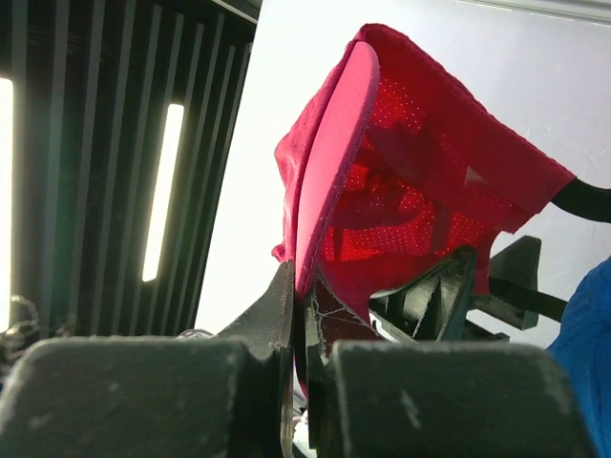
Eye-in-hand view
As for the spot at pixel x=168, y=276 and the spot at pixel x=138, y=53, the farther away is the spot at pixel x=168, y=276.
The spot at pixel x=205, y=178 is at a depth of 3.1 meters.
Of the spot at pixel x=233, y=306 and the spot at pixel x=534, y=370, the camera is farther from the spot at pixel x=233, y=306.
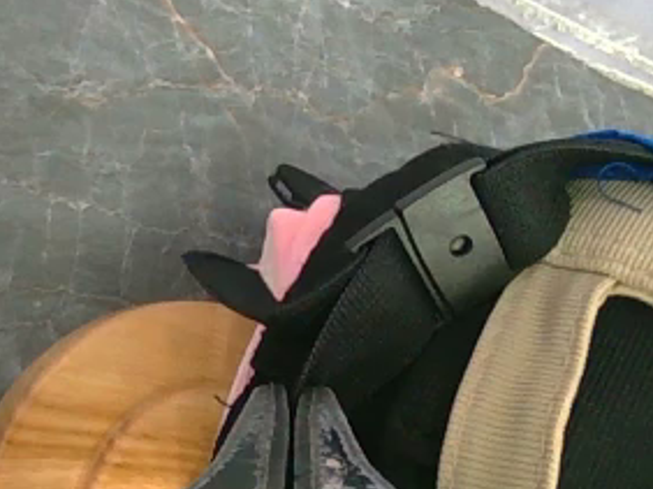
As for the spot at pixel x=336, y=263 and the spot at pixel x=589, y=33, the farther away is the spot at pixel x=589, y=33.
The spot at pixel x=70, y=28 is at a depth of 0.3 meters.
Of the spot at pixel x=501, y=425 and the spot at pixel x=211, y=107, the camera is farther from the spot at pixel x=211, y=107.
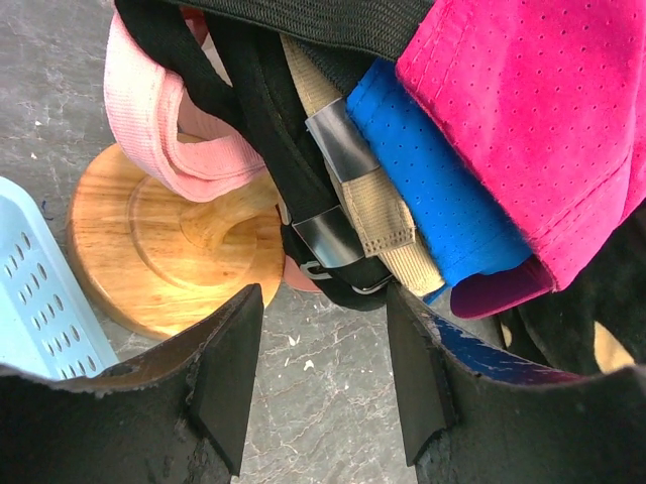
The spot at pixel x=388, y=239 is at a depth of 0.1 meters.
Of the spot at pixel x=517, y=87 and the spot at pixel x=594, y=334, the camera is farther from the spot at pixel x=594, y=334.
